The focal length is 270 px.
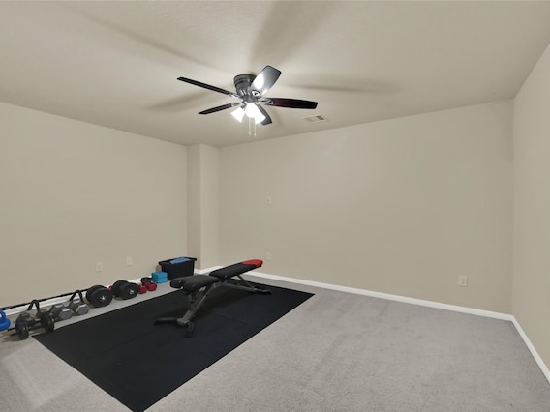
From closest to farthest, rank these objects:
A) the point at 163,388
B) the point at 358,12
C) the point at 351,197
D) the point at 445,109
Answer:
1. the point at 358,12
2. the point at 163,388
3. the point at 445,109
4. the point at 351,197

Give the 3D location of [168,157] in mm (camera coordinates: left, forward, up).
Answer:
(1866, 4929, 863)

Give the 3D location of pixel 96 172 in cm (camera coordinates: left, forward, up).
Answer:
(251, 401, 47)

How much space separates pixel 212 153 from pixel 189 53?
3.24 m

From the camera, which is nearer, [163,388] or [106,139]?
[163,388]

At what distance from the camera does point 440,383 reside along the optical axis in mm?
1874

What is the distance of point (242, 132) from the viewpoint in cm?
424

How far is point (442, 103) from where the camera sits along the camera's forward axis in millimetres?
2965

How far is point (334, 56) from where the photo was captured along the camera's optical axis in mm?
2055

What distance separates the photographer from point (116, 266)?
13.9 ft

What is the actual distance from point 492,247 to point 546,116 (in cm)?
155

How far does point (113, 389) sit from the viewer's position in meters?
1.92

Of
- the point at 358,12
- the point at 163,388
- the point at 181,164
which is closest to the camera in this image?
the point at 358,12

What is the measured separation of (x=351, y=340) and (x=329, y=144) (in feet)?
8.82

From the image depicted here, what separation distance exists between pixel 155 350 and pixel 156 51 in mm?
2418

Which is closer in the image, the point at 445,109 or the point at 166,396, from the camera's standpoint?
the point at 166,396

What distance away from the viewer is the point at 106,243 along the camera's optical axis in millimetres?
4121

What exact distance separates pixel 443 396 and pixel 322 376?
31.2 inches

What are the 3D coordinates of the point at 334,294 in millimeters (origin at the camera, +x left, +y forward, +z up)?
(-843, 3785, -1236)

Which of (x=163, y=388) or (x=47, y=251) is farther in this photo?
(x=47, y=251)

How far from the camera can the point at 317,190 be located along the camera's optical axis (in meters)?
4.20

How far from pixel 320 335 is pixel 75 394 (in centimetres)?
190

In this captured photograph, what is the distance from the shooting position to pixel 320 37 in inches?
71.9
